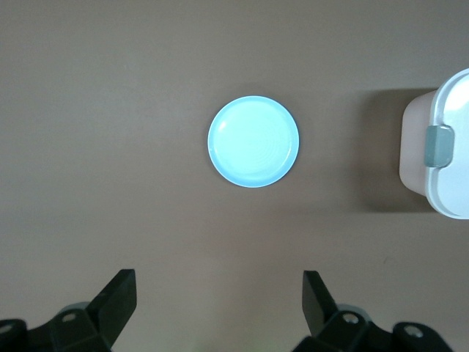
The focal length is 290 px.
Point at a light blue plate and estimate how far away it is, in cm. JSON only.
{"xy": [253, 133], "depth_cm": 58.8}
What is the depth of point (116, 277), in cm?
14.0
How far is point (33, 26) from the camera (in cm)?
57.4
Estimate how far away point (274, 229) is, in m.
0.626
